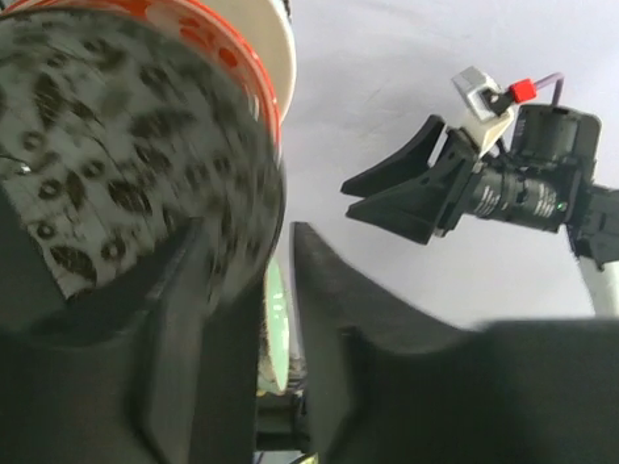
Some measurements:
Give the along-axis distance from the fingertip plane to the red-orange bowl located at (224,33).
roughly 6.6 cm
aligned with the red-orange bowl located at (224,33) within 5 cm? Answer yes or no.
yes
